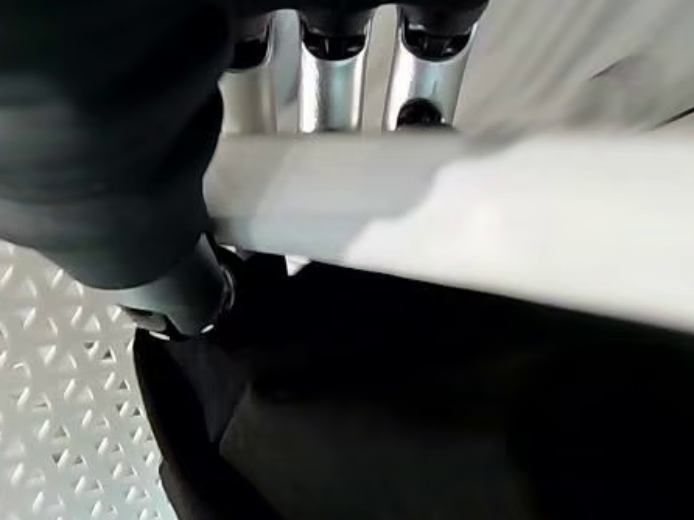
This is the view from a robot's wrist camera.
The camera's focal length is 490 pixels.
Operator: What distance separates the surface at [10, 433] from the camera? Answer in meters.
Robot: 0.136 meters
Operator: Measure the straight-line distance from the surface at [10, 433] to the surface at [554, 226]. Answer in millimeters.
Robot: 155 millimeters
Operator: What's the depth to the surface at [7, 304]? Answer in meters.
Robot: 0.126 meters
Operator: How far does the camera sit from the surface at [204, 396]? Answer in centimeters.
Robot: 10.8 centimeters
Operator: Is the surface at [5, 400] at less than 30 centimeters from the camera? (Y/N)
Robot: Y
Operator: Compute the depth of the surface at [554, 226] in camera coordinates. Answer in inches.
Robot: 3.2 inches
